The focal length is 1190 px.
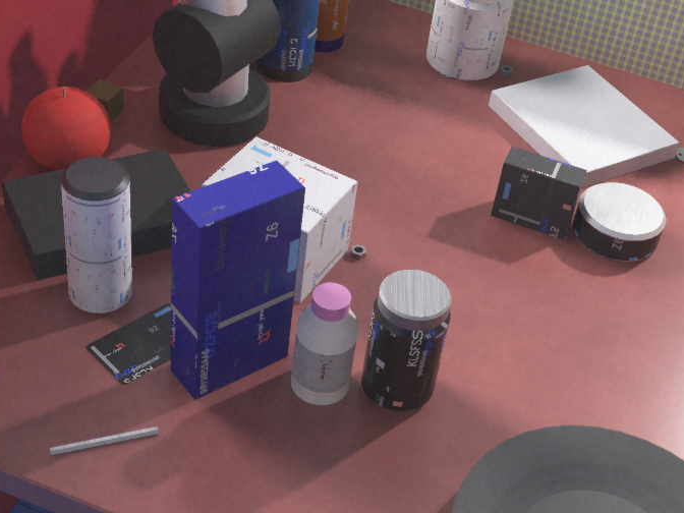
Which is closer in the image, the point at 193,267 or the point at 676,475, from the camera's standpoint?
the point at 193,267

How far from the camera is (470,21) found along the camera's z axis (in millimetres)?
1284

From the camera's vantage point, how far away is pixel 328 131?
124.5 cm

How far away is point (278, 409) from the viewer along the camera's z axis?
96.3 centimetres

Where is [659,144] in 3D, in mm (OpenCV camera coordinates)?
(335, -119, 1255)

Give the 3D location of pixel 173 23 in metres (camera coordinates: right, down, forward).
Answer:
(-0.160, -0.221, 1.138)

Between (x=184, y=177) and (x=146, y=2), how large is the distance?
0.42 m

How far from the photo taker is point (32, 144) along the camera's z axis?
1114 mm

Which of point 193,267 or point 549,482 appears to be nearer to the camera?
point 193,267

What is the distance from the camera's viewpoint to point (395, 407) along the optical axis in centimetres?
96.4

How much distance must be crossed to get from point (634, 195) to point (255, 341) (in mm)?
426

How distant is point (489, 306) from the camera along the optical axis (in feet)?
3.53

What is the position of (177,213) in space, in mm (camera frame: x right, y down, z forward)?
(-118, -31, 859)

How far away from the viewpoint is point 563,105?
1.29m

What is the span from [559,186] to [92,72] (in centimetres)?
60.8

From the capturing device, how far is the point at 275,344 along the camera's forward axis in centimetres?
98.3

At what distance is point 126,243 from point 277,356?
155 mm

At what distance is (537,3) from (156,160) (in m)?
0.52

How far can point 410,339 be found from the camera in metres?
0.91

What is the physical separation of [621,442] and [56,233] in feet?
1.67
